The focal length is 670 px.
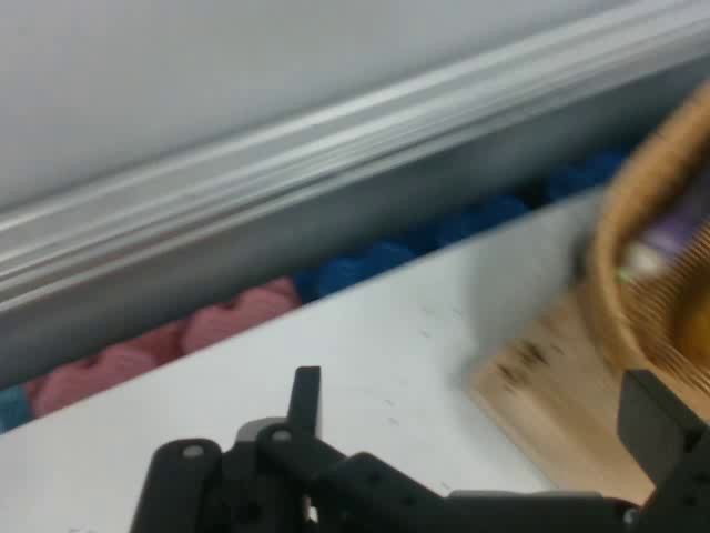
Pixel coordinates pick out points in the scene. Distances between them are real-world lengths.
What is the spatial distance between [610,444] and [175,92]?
37.6 cm

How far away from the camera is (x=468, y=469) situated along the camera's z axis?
43.3 cm

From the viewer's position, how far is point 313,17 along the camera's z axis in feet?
1.547

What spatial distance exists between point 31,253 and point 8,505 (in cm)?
16.4

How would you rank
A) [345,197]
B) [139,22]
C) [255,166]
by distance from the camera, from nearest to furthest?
[139,22]
[255,166]
[345,197]

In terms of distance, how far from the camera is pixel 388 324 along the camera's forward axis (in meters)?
0.474

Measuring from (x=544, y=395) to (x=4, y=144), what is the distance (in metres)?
0.393

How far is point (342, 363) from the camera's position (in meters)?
0.461

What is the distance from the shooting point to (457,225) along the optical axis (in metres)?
0.707

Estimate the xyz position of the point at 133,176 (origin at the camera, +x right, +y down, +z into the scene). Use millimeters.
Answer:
(-162, -66, 493)

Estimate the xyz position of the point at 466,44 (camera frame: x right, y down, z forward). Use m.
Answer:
(0.091, -0.182, 0.556)

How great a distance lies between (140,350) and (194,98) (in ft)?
0.737

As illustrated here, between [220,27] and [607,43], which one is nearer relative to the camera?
[220,27]

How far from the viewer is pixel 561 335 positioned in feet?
1.503

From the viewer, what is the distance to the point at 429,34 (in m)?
0.533

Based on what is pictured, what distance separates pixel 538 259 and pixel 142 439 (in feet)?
0.997

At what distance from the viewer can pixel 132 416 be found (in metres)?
0.440

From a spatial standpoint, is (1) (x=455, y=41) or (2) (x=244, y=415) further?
(1) (x=455, y=41)

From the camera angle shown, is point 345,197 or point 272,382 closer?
point 272,382

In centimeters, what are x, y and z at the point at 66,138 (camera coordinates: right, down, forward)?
(-19.8, -8.7, 46.3)

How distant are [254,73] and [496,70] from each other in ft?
0.644

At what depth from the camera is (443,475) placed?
0.432m

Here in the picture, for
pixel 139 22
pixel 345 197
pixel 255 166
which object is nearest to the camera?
pixel 139 22
